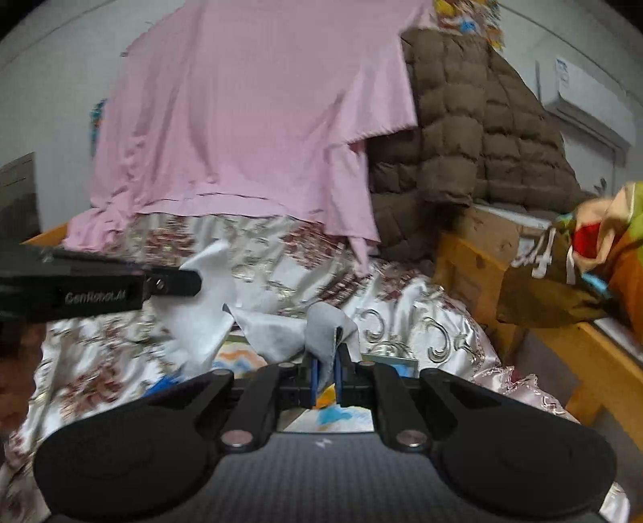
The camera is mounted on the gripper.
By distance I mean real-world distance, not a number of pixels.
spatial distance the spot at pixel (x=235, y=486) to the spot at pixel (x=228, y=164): 101 cm
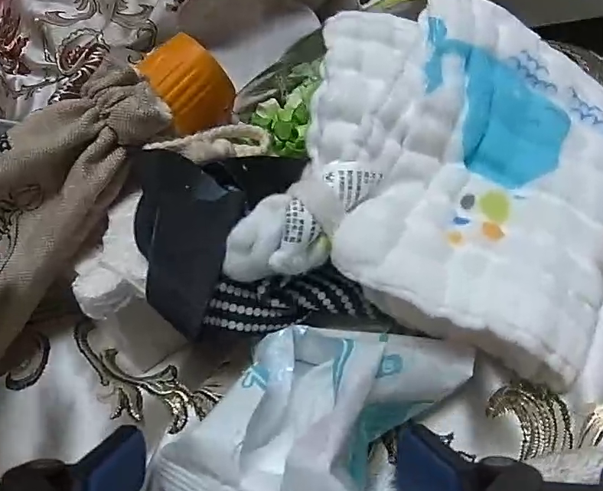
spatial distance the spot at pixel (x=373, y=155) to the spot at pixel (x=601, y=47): 21 cm
